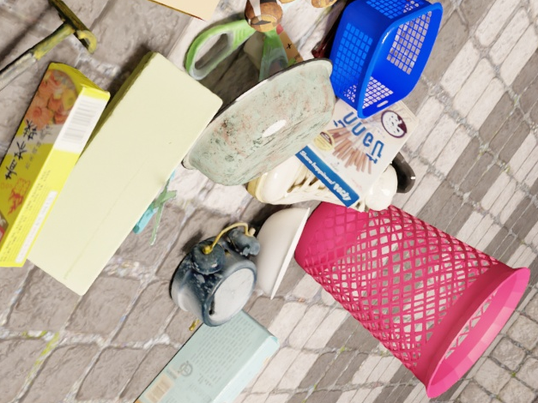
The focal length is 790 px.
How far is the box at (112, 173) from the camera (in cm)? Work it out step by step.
Opposite edges: (186, 73), (46, 273)
Actual size ≈ 18.9 cm
Apparent size = sqrt((186 - 46)^2 + (273 - 73)^2) = 244 px
Depth = focal length * actual size / apparent size = 790 * 18.9 / 244 = 61.2 cm
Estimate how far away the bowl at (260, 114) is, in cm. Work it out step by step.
Opposite edges: (186, 167), (331, 62)
Actual size ≈ 15.6 cm
Apparent size = sqrt((331 - 186)^2 + (167 - 62)^2) = 179 px
Depth = focal length * actual size / apparent size = 790 * 15.6 / 179 = 68.8 cm
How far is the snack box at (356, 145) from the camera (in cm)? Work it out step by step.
Opposite edges: (403, 103), (334, 196)
Actual size ≈ 11.8 cm
Apparent size = sqrt((403 - 334)^2 + (196 - 103)^2) = 116 px
Depth = focal length * actual size / apparent size = 790 * 11.8 / 116 = 80.4 cm
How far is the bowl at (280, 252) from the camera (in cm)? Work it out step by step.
Opposite edges: (298, 207), (264, 295)
Actual size ≈ 10.6 cm
Apparent size = sqrt((298 - 264)^2 + (295 - 207)^2) = 94 px
Depth = focal length * actual size / apparent size = 790 * 10.6 / 94 = 89.1 cm
